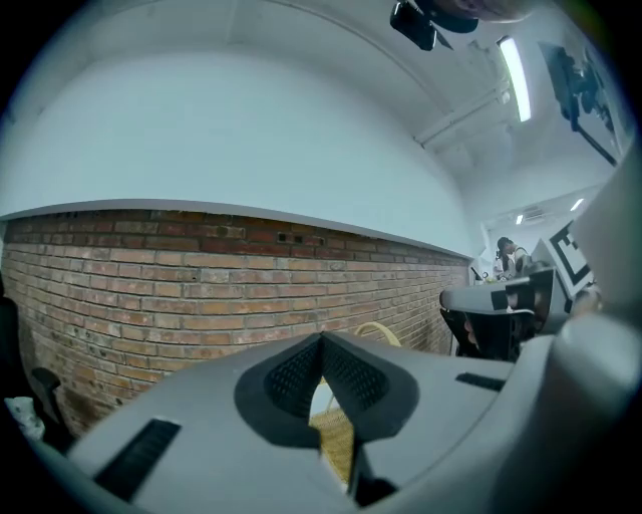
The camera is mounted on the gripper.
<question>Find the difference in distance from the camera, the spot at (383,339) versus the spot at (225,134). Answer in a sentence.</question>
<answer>The camera's distance to the spot at (383,339) is greater than its distance to the spot at (225,134) by 0.397 m.</answer>
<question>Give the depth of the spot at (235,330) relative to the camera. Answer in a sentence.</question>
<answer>The scene depth at the spot at (235,330) is 0.498 m.</answer>
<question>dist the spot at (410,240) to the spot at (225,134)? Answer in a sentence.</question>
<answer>The spot at (225,134) lies at a distance from the spot at (410,240) of about 1.142 m.</answer>
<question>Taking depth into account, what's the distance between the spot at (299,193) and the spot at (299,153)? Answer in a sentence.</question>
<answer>Measured in 3D, the distance from the spot at (299,193) to the spot at (299,153) is 0.208 m.</answer>
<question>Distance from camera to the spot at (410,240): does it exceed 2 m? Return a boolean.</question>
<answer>false</answer>
